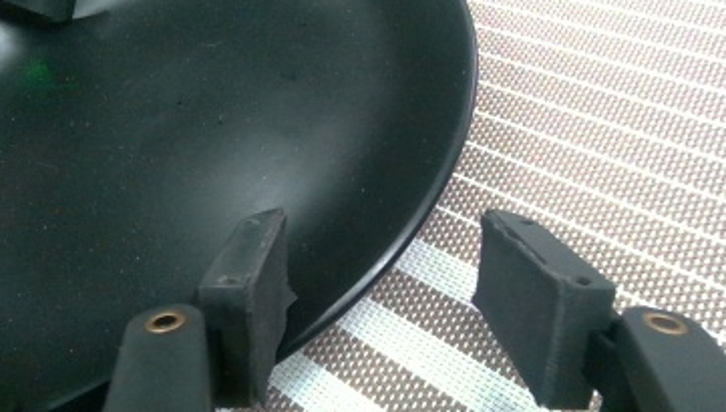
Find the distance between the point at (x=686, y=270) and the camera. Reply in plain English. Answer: The point at (x=686, y=270) is at a depth of 11.5 centimetres.
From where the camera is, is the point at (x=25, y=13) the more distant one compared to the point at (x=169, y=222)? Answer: Yes
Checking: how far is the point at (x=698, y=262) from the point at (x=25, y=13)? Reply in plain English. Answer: The actual distance between the point at (x=698, y=262) and the point at (x=25, y=13) is close to 26.3 centimetres.
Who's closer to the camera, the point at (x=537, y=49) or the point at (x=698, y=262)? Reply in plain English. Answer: The point at (x=537, y=49) and the point at (x=698, y=262) differ in depth, and the closer of them is the point at (x=698, y=262).
